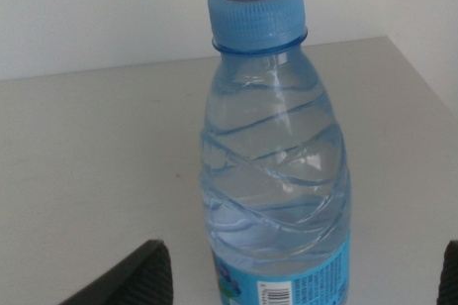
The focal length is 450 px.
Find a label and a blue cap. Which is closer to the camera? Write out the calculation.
Label: pixel (273, 303), depth ~ 19.1 cm
Blue cap: pixel (255, 7), depth ~ 13.6 cm
Comparison: 13.6 < 19.1
Closer: blue cap
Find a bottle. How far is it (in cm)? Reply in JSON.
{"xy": [275, 171], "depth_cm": 16.3}
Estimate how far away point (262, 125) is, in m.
0.156
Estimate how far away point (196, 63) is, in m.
0.519
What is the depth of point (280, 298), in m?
0.190
